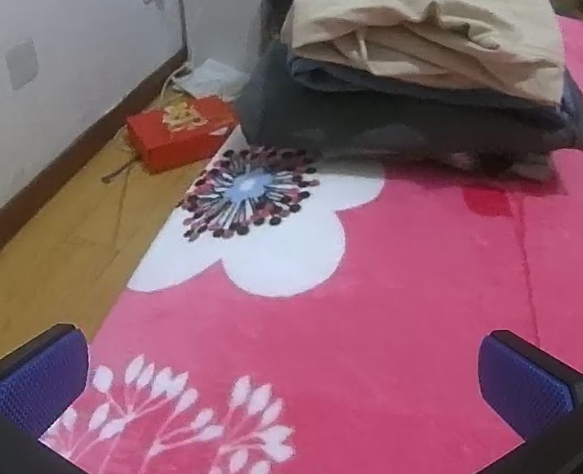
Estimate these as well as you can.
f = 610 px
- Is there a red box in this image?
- Yes.
